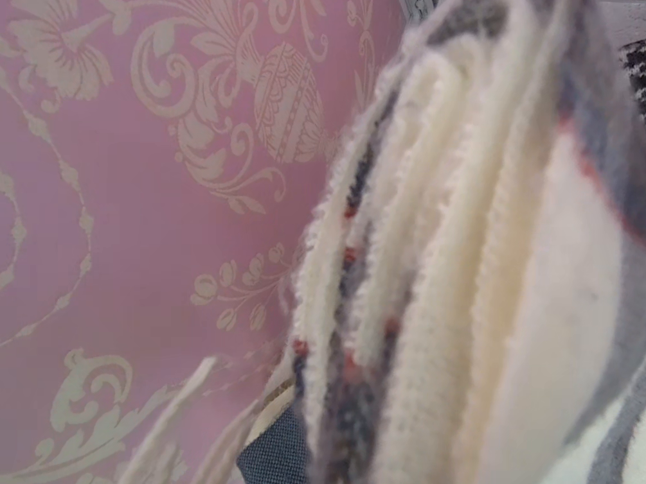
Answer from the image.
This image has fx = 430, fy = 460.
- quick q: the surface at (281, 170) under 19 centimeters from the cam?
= no
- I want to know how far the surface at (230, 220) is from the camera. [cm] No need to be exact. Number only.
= 32
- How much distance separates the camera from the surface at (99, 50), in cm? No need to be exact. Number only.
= 22
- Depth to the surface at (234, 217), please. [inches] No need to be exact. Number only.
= 13
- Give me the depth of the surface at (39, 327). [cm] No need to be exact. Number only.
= 22
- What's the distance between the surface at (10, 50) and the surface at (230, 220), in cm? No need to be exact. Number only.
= 15
